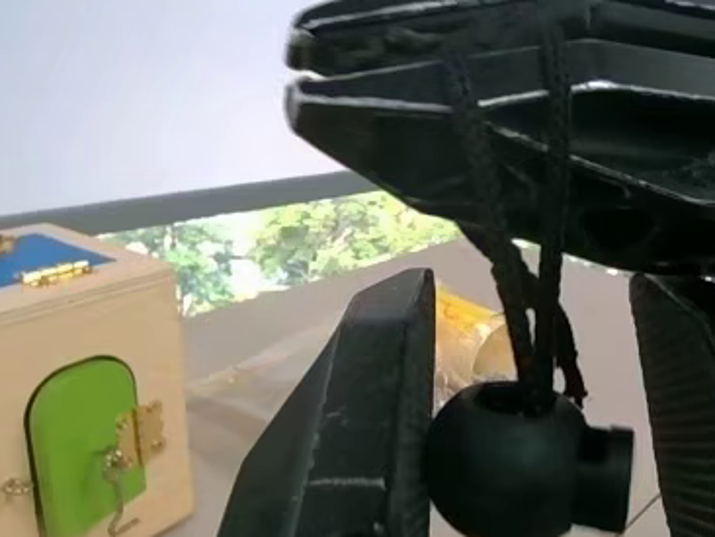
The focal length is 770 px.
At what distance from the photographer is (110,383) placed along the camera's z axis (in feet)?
1.125

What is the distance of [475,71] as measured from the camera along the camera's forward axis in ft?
0.253

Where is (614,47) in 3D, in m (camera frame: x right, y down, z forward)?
(0.027, -0.023, 0.077)

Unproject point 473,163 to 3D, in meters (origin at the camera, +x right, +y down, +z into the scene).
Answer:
(0.011, -0.010, 0.075)

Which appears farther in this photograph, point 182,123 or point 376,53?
point 182,123

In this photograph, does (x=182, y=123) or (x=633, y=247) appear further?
(x=182, y=123)

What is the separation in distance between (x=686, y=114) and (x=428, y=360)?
1.56 inches

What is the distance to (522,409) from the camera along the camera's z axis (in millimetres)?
85

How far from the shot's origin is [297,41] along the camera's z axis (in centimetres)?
8.6

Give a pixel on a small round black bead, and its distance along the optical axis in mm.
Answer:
(524,467), 81 mm

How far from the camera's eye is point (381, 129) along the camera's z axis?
8.0 centimetres

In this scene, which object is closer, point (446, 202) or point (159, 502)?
point (446, 202)

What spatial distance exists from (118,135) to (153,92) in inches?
2.13

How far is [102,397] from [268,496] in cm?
29.5

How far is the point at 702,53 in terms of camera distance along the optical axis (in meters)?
0.080

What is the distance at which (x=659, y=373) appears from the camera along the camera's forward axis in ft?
0.282

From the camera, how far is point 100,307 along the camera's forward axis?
0.332 m

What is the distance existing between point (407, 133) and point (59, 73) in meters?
0.719
